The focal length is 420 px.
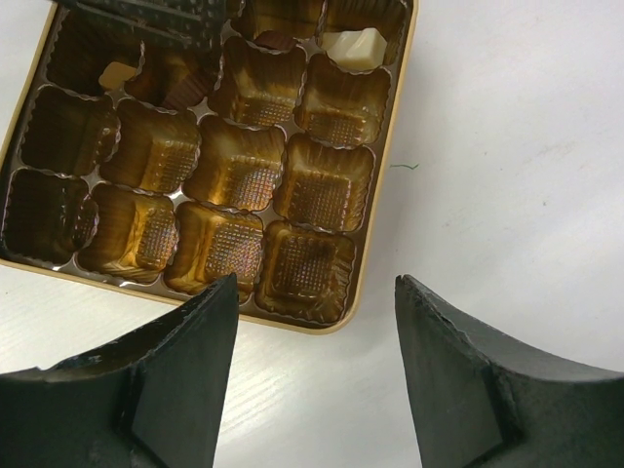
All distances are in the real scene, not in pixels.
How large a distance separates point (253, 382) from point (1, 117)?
0.228 meters

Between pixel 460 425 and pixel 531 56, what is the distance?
25.4cm

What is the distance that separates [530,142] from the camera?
9.77 inches

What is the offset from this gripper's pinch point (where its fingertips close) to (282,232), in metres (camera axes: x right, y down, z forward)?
(-0.017, -0.018, 0.082)

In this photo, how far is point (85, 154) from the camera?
0.772ft

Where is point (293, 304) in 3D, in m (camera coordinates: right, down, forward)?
(-0.010, 0.038, 0.227)

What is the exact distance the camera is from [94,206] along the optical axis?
0.666 ft

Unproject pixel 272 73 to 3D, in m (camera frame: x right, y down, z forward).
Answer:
(-0.021, -0.087, 0.228)

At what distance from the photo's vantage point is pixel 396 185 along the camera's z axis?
0.248 m

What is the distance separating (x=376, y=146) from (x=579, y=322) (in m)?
0.154

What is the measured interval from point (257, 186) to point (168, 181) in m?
0.052

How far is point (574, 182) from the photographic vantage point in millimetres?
243

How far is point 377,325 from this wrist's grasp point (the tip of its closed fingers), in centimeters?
10.0

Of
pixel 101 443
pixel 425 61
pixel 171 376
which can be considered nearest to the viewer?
pixel 101 443

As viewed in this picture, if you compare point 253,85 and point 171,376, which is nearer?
point 171,376

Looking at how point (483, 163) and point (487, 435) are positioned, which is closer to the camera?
point (487, 435)

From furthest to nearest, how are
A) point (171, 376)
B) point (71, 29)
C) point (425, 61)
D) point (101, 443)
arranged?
1. point (425, 61)
2. point (71, 29)
3. point (171, 376)
4. point (101, 443)

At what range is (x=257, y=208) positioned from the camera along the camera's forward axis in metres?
0.240

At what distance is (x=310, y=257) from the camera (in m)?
0.235

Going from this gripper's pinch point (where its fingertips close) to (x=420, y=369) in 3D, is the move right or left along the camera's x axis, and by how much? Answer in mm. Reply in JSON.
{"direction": "right", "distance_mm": 28}

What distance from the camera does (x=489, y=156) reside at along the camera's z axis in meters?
0.248

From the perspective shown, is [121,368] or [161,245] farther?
[161,245]

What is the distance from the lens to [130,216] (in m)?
0.231

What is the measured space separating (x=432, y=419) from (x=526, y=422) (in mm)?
50

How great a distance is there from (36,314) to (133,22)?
0.172 m

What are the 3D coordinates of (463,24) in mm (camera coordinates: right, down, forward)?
(95, -131, 262)

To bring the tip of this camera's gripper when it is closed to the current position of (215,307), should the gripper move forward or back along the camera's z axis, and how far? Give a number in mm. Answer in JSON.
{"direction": "back", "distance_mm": 33}
